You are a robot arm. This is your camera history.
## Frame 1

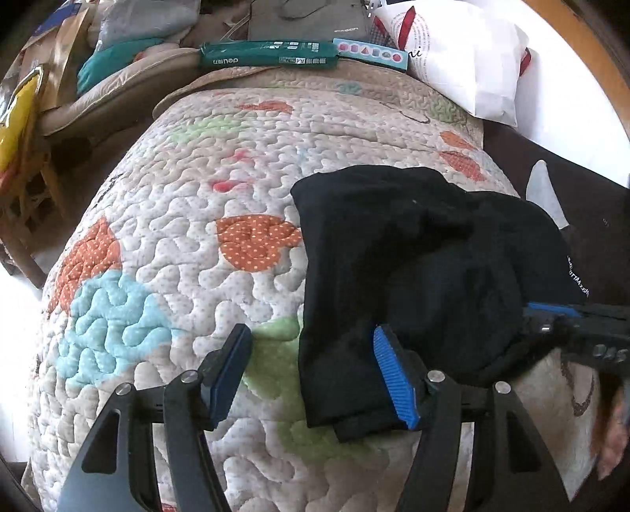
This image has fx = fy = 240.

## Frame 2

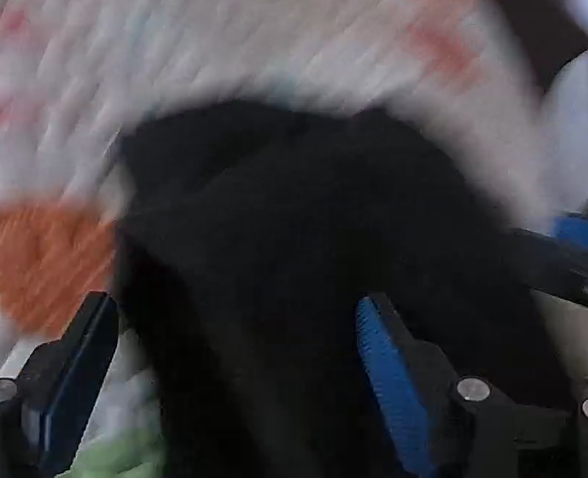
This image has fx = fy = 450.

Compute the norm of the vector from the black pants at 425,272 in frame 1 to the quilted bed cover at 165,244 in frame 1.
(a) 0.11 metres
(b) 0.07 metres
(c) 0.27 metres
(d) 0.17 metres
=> d
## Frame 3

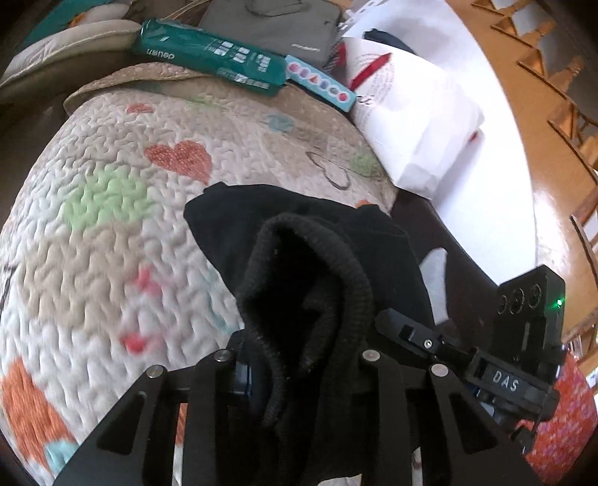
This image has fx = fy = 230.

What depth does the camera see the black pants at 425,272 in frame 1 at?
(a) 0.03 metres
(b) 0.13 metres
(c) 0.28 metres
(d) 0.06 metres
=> b
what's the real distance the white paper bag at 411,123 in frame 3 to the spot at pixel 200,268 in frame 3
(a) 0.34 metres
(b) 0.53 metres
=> b
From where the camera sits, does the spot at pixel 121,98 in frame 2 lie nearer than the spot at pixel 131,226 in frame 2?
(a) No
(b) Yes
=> a
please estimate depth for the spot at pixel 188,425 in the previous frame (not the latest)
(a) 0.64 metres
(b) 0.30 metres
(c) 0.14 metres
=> c
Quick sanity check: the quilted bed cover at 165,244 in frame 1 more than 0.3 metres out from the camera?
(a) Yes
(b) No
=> b
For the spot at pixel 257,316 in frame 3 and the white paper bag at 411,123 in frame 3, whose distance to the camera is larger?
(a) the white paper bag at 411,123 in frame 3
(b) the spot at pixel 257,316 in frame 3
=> a
